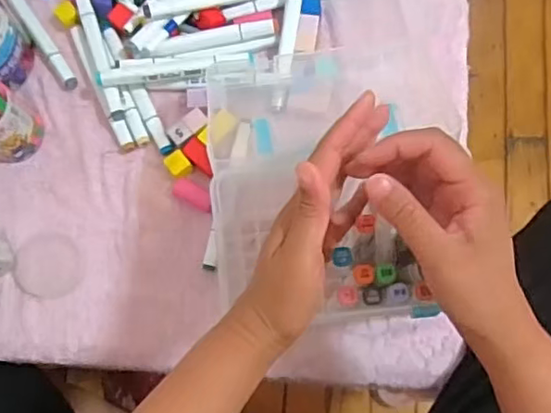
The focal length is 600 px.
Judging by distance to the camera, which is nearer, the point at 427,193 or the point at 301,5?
the point at 427,193

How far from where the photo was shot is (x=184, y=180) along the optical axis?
576mm

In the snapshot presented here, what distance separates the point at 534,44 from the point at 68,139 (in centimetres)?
91.7

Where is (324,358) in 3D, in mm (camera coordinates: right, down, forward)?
(45, 141, 550)

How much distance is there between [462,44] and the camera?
615 millimetres

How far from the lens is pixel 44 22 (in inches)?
25.30

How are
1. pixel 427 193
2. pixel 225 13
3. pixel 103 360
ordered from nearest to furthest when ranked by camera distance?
pixel 427 193 < pixel 103 360 < pixel 225 13

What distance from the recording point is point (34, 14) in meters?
0.644

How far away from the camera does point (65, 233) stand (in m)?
0.584

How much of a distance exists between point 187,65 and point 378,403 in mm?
659

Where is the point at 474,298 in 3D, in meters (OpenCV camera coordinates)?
(0.110, 0.051, 0.333)

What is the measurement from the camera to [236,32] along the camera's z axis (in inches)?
23.86

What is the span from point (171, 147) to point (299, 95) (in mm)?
136

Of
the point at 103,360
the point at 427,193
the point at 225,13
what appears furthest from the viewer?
the point at 225,13

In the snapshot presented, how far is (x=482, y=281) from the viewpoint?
0.331 metres

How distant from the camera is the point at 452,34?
0.617 m

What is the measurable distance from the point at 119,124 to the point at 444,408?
403mm

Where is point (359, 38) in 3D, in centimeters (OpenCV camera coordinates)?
(8.5, -17.0, 62.1)

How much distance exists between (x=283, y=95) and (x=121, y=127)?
164 millimetres

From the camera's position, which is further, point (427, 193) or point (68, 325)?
point (68, 325)

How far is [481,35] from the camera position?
113.8 cm

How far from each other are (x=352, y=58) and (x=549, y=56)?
2.321ft

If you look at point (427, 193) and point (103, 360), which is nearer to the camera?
point (427, 193)
